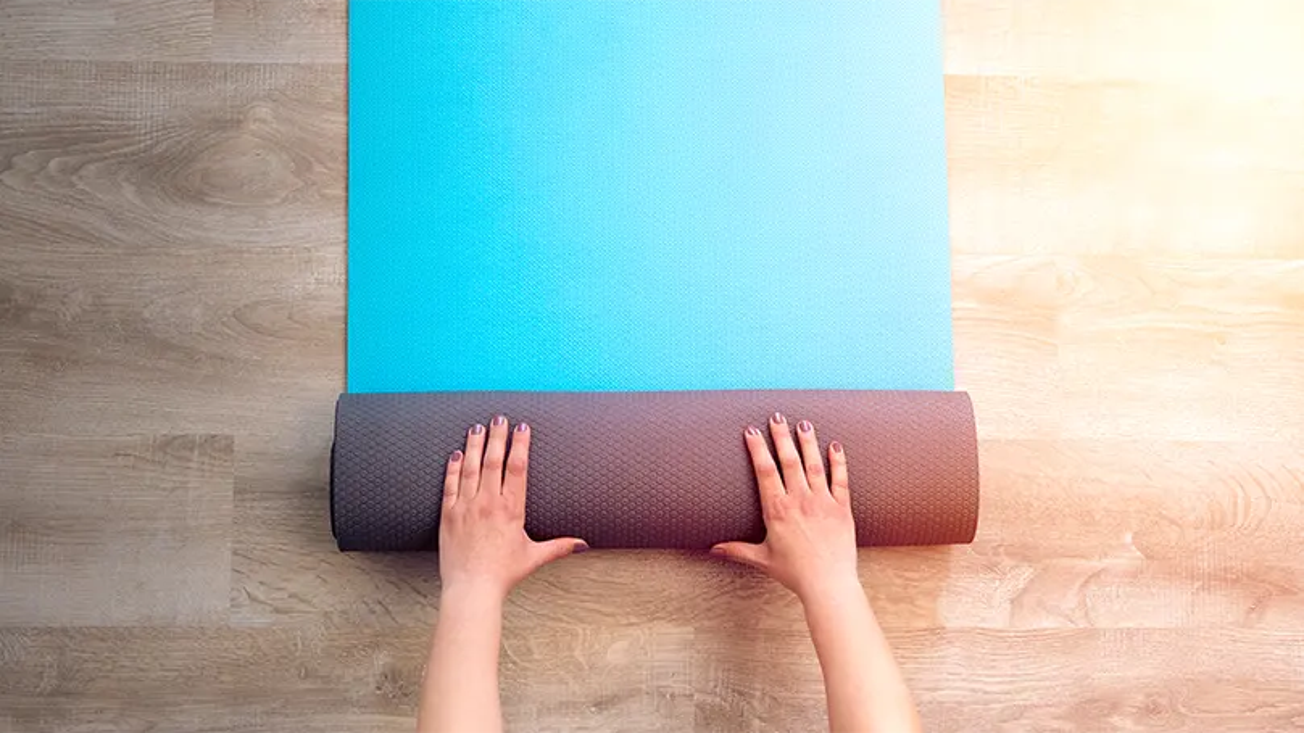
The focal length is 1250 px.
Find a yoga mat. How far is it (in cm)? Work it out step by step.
Position in the image: (655, 464)
Endpoints: (331, 469), (974, 459)
Apparent span = sqrt((974 - 331)^2 + (469 - 459)^2) = 643 px
True span ≈ 61.0 cm
Distance from the camera = focal length * true span / apparent span = 1250 * 61.0 / 643 = 118.6 cm
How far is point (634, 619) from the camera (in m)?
1.27
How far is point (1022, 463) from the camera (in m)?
1.30
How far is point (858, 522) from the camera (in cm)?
121.0
